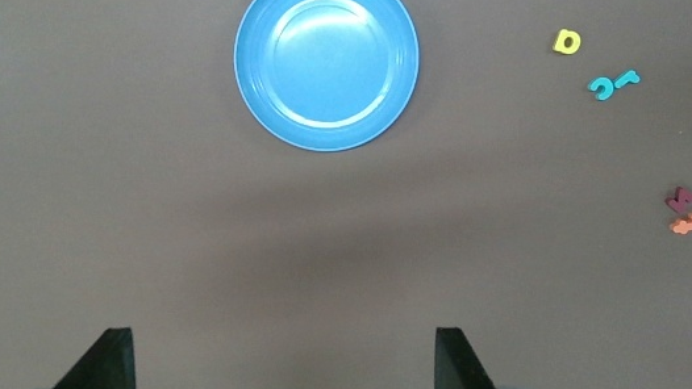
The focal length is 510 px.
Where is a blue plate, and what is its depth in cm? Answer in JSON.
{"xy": [328, 49], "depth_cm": 56.2}
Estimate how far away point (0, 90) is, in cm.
59.0
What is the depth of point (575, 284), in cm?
60.3
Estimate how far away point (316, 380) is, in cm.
63.9
